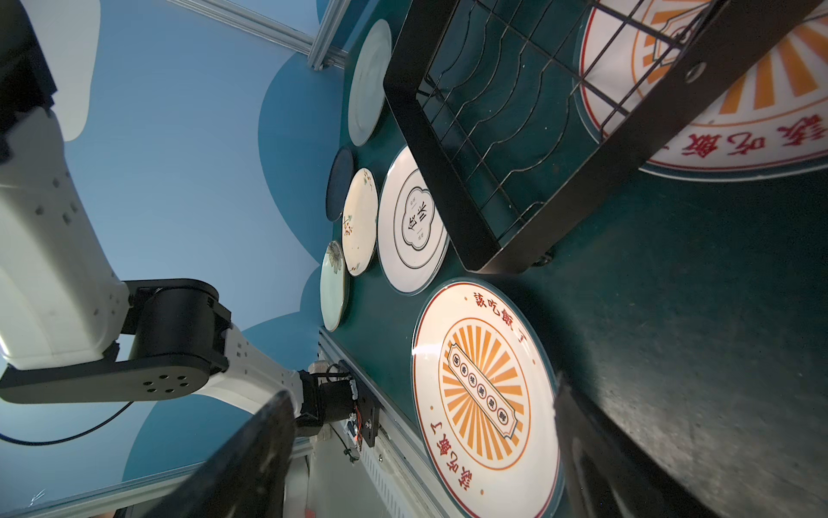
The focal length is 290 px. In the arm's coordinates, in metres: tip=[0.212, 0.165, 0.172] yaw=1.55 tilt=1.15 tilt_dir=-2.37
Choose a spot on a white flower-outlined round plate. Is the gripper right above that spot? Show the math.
White flower-outlined round plate: pixel (412, 236)
Going straight down, the gripper lands at: (640, 356)
Gap right in the image ≈ -0.258 m
Gap up in the image ≈ 0.122 m
Image right, in the arm's axes = (cos(yaw), sin(yaw)) = (cos(1.55), sin(1.55)) = (0.021, 1.000)
Image up, in the arm's axes = (-sin(yaw), cos(yaw)) = (-1.000, 0.021)
Move = gap right × image right + gap up × image up = -0.258 × (0.021, 1.000) + 0.122 × (-1.000, 0.021) = (-0.127, -0.255) m
New position = tip + move = (0.212, 0.165) + (-0.127, -0.255) = (0.085, -0.090) m
Length of the move = √((-0.127)² + (-0.255)²) = 0.285 m
Lined up (within 0.02 m)? 0.285 ≥ 0.02, so no
